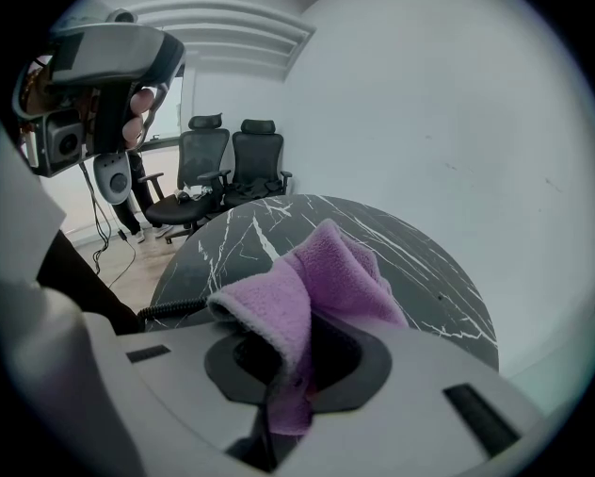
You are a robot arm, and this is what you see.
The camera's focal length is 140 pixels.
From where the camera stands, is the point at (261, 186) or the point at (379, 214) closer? point at (379, 214)
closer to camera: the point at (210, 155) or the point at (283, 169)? point at (210, 155)
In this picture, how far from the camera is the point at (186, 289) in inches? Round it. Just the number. 7
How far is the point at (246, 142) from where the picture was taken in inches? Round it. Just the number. 47
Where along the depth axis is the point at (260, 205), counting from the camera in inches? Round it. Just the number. 17
